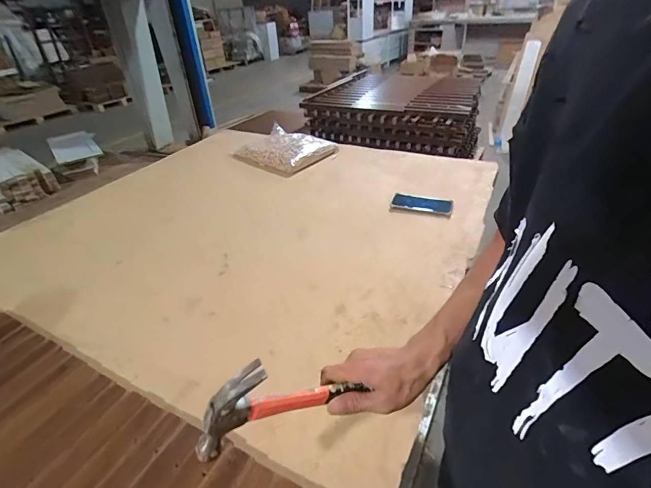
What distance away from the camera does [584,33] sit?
0.235m

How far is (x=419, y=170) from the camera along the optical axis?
1.214 m

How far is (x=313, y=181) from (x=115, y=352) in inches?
30.24

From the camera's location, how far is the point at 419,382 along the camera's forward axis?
15.92 inches

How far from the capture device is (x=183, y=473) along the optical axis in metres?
0.469

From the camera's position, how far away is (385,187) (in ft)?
3.658

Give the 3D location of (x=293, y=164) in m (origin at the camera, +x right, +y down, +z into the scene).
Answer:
(-0.114, -0.280, 1.293)

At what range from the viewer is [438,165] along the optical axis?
1246 mm

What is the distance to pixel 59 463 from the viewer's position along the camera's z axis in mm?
487

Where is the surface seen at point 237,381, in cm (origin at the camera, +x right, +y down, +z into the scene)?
(-7.6, 12.0, 32.2)

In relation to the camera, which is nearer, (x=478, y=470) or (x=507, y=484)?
(x=507, y=484)

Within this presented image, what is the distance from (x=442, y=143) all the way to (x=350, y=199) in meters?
1.764

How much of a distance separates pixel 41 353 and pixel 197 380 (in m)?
0.292

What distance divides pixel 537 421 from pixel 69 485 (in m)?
0.548

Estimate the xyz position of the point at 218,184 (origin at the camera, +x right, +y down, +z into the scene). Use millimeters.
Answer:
(-388, -216, 1343)

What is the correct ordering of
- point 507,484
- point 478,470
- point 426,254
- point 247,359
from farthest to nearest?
point 426,254, point 247,359, point 478,470, point 507,484

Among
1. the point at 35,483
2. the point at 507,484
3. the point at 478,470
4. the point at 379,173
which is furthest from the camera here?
the point at 379,173

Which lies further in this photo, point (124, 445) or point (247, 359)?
point (247, 359)

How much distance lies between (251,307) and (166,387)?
0.214 meters

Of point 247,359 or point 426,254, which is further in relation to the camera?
point 426,254

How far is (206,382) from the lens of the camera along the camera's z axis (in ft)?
2.037

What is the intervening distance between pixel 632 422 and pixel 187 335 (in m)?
0.670

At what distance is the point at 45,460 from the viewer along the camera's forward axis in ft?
1.608
